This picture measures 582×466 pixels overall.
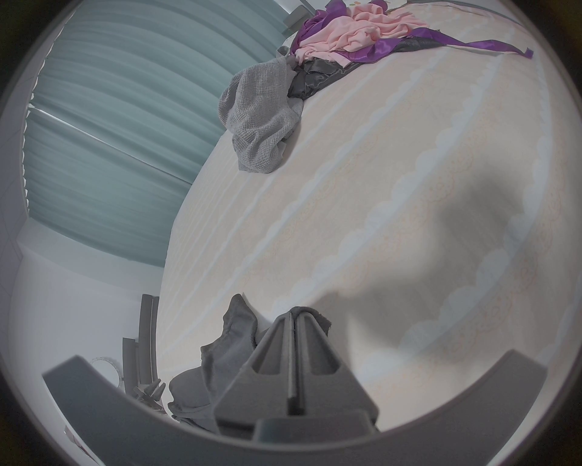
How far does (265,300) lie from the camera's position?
0.156 m

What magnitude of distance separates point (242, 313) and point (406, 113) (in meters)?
0.266

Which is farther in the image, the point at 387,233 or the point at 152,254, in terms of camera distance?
the point at 152,254

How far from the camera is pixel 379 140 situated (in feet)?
0.393

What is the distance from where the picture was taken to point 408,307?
0.075m

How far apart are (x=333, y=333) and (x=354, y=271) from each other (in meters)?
0.049

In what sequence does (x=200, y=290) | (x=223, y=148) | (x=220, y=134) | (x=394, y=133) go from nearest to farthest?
(x=394, y=133) → (x=200, y=290) → (x=223, y=148) → (x=220, y=134)

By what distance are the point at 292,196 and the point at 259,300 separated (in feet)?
0.400

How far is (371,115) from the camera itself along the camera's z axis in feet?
0.438

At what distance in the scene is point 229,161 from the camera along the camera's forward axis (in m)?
0.443

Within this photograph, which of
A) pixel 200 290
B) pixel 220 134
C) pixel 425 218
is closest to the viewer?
pixel 425 218

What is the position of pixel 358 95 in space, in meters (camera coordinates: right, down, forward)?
(0.090, -0.183, 0.156)

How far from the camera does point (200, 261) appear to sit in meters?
0.337

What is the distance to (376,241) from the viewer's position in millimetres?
102

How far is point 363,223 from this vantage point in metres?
0.112

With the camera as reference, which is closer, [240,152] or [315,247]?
[315,247]

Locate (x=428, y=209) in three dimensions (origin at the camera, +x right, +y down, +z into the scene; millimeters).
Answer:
(90, -15, 82)

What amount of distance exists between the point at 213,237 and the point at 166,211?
1.769 meters

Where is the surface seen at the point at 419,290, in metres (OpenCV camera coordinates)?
(0.077, 0.034, 0.074)

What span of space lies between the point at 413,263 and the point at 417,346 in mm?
50

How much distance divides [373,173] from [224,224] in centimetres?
26.6

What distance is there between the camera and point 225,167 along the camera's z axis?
0.454 meters

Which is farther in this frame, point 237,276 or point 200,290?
point 200,290
